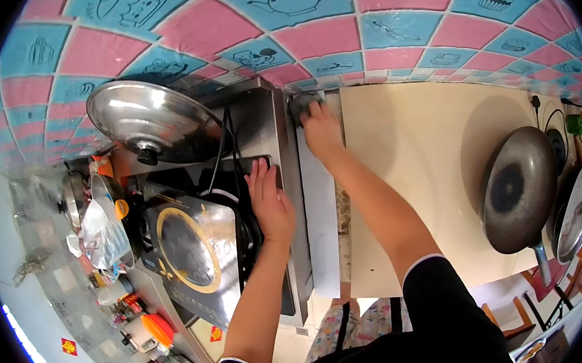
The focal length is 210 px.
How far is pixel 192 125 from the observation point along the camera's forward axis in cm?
30.5

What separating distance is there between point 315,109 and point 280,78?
0.388 feet

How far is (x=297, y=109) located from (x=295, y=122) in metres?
0.05

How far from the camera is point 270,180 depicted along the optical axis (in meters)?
0.36

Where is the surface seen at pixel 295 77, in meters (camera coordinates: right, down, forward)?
(0.008, -0.199, 0.366)

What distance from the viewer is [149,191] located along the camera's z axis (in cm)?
38.9

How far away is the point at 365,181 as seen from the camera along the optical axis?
0.35 metres

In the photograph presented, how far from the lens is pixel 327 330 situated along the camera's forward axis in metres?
0.54

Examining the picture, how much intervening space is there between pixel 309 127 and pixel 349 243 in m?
0.33

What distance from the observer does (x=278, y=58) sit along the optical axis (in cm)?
25.9

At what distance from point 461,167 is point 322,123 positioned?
369 mm

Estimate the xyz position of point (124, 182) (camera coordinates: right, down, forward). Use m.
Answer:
(-0.716, 0.009, 0.692)

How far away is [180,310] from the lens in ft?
2.77

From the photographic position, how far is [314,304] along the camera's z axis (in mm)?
1430

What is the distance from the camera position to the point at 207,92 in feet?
1.19

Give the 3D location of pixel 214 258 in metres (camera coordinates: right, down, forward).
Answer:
(-0.147, 0.147, 0.366)
